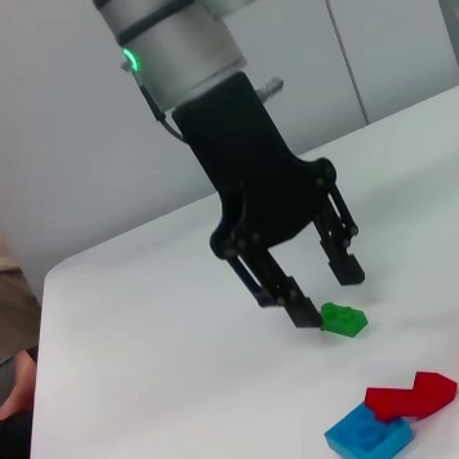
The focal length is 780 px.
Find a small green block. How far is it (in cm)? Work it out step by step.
Location: (343, 320)
Edges: (321, 315), (366, 326)
Apparent span = √((366 − 321)² + (326 − 315)²) = 46 px
Physical span ≈ 3.0 cm
Depth = focal length × physical span / apparent span = 780 × 3.0 / 46 = 50.9 cm
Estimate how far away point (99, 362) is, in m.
0.576
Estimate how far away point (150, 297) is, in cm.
64.3
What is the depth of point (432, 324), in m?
0.478
